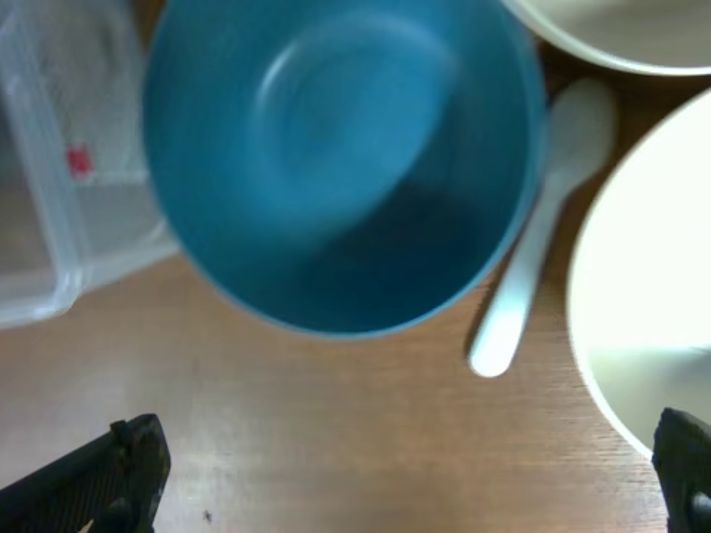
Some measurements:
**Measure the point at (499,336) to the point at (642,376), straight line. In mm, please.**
Approximately 70 millimeters.

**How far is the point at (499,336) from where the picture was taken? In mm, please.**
I'd say 253 millimeters.

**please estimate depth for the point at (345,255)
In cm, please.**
Maybe 25.4 centimeters.

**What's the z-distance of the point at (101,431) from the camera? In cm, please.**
Estimated at 35.8 centimeters.

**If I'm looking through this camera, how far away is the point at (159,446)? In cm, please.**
Approximately 9.7 centimeters.

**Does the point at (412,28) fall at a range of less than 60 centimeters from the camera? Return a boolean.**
True

